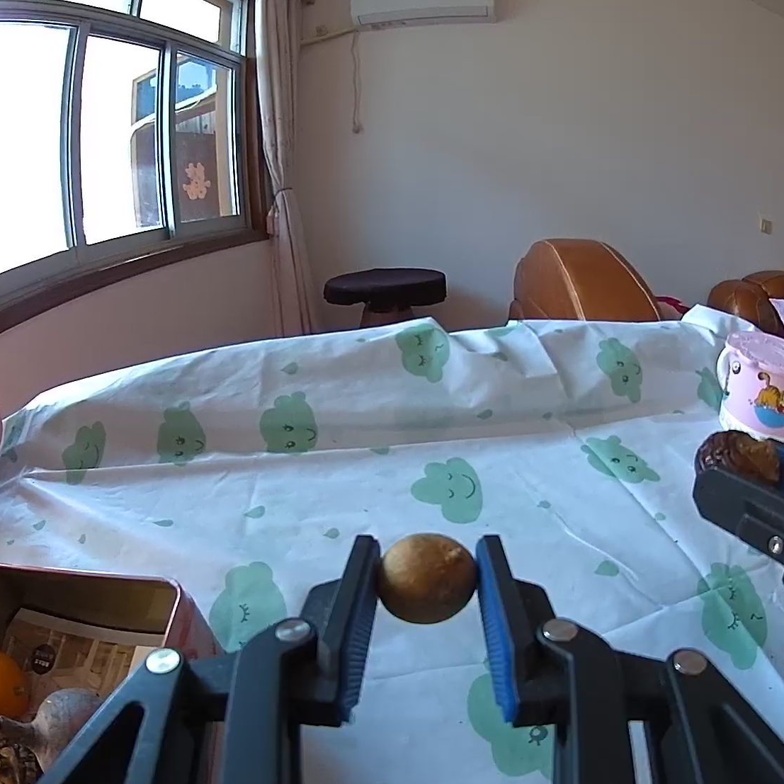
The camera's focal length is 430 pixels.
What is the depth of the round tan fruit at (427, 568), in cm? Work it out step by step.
Physical span ≈ 2.4 cm
Endpoints: (427, 533), (427, 625)
Apparent span = 625 - 533 = 92 px
Distance from the camera = focal length * physical span / apparent span = 430 * 2.4 / 92 = 11.2 cm
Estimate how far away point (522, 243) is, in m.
2.184
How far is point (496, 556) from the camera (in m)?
0.107
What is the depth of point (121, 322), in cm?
113.3
